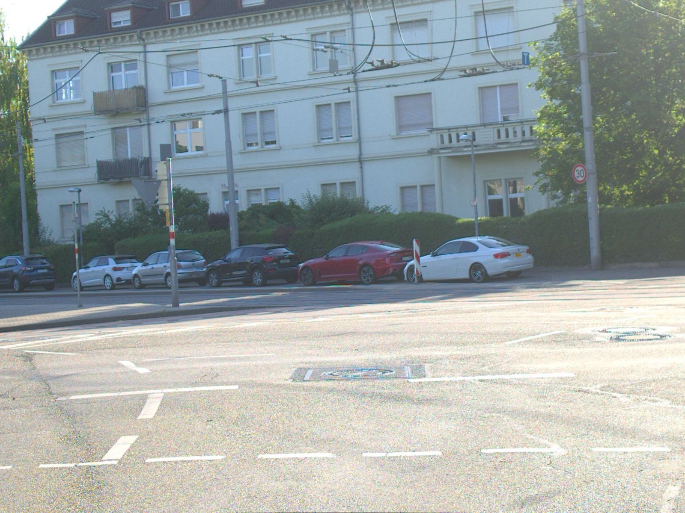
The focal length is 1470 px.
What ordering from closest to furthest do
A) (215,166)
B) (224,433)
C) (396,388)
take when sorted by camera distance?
1. (224,433)
2. (396,388)
3. (215,166)

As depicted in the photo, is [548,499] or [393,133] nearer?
[548,499]

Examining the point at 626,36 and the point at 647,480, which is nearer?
the point at 647,480

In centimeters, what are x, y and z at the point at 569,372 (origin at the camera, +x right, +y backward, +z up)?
(214, -1384, -108)

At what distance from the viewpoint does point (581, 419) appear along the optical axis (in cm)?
1085

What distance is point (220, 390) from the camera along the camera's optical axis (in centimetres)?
1311

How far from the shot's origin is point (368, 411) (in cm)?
1151

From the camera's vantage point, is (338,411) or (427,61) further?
(427,61)

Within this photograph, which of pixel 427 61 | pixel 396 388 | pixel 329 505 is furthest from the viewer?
pixel 427 61

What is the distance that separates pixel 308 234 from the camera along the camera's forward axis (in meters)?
56.5

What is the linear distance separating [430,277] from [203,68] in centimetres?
3874

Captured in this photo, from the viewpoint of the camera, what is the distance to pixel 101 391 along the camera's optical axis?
44.5ft

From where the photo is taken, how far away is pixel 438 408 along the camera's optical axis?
1172cm

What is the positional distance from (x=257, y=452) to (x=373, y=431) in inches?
44.7

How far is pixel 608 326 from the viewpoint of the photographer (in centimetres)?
1857

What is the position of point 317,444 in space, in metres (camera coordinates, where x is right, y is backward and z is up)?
(-0.17, -9.93, -1.27)

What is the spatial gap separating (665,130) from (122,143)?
128ft

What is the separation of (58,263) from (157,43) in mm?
16803

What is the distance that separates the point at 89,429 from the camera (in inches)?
440

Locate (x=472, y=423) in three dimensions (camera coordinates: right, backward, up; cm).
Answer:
(96, -1083, -122)

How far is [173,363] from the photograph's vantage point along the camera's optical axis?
16052mm

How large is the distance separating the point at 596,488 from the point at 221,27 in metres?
69.1

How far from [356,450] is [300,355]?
6877 millimetres
